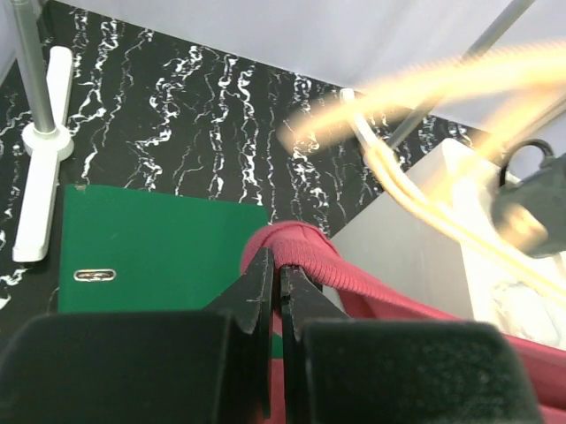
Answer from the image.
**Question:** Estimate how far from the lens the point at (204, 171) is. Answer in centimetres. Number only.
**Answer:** 57.4

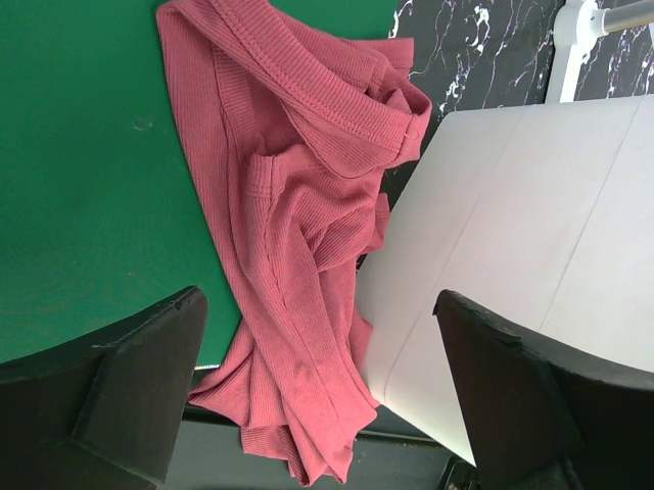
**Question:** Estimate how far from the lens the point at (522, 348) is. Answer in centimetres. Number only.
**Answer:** 9.2

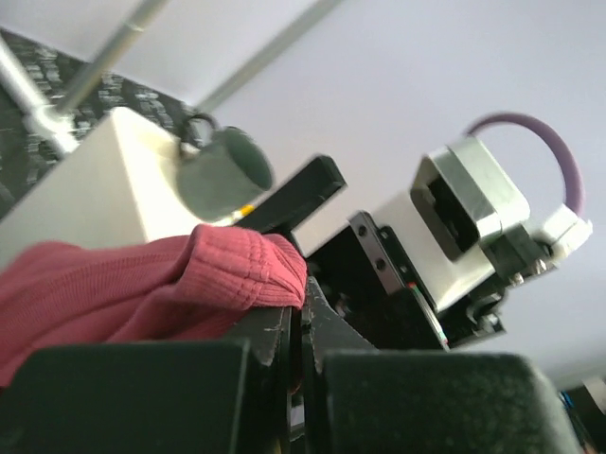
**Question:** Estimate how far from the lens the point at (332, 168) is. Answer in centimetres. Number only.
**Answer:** 19.0

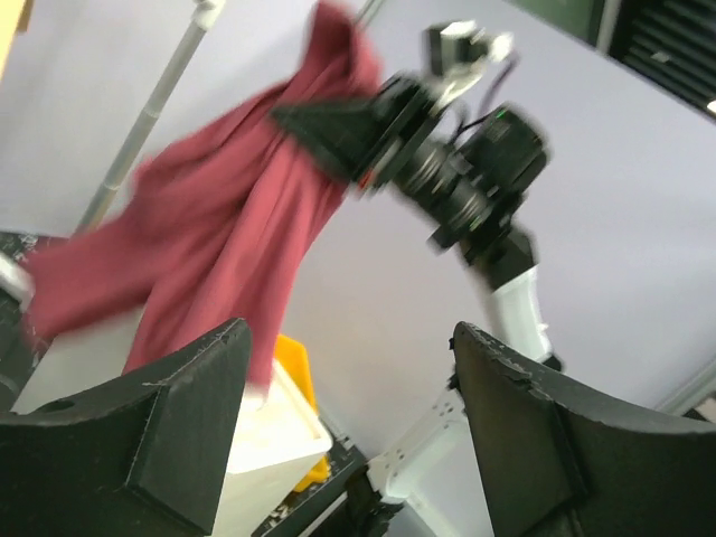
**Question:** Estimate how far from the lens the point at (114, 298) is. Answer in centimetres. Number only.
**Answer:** 30.9

